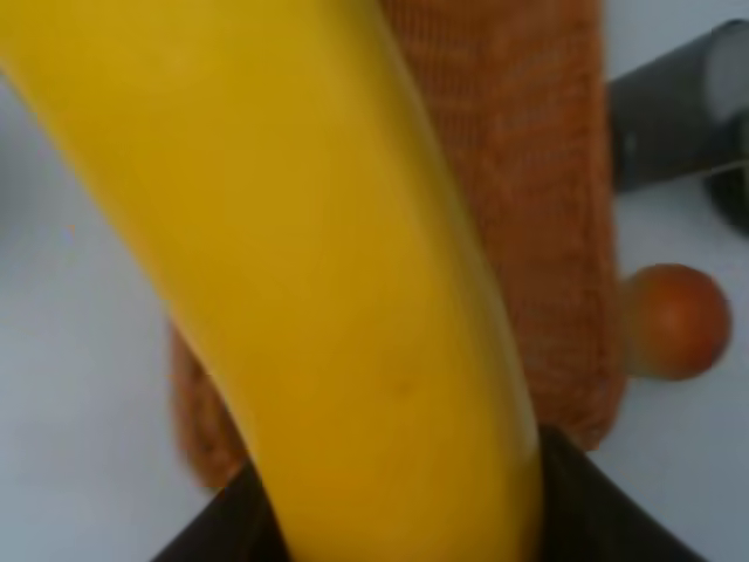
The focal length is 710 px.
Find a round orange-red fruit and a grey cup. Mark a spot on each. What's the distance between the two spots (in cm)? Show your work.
Round orange-red fruit: pixel (673, 321), depth: about 36.6 cm
Grey cup: pixel (673, 110), depth: about 33.9 cm
Offset in the image plane: about 10.2 cm
Depth offset = 36.6 - 33.9 = 2.7 cm
Total distance = sqrt(offset in the image plane^2 + depth offset^2) = sqrt(10.2^2 + 2.7^2) = 10.6 cm
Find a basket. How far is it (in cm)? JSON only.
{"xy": [550, 211], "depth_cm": 31.2}
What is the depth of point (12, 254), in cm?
26.2
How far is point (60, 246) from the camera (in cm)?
26.9
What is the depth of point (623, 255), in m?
0.420
